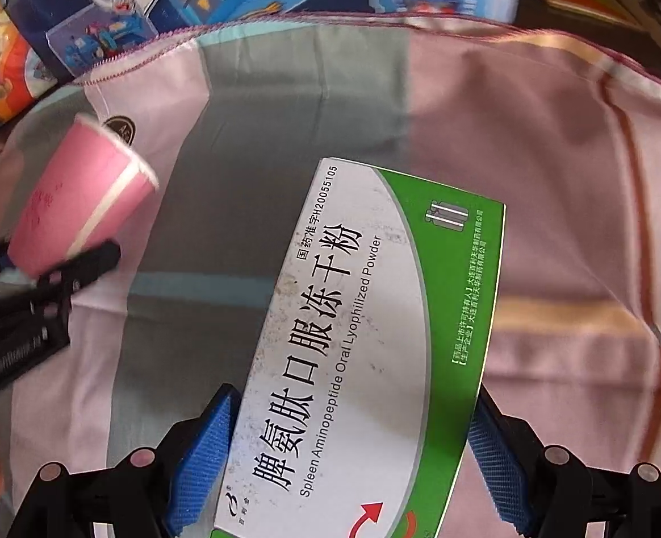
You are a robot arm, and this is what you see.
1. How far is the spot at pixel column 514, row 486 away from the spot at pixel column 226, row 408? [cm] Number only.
8.2
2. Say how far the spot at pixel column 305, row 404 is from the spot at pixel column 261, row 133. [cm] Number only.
17.3
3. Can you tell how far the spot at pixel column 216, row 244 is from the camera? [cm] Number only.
18.4
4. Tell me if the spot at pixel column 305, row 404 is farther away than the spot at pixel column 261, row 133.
Nope.
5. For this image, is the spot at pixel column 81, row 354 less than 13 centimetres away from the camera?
Nope.
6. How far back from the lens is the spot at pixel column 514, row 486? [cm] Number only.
6.0
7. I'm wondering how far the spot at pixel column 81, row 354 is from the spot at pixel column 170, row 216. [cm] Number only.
10.6
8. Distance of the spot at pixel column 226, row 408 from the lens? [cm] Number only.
9.6
